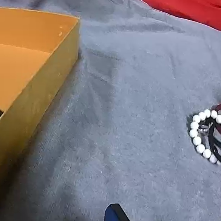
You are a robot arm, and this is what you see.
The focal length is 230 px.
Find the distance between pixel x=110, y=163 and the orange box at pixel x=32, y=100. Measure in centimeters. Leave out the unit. 8.9
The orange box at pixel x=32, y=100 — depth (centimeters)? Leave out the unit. 17.6
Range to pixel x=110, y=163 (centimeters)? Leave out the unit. 20.6
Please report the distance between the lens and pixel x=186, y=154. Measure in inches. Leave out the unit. 9.1
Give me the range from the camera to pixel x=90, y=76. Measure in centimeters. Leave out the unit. 28.4
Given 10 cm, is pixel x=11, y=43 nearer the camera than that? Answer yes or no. No
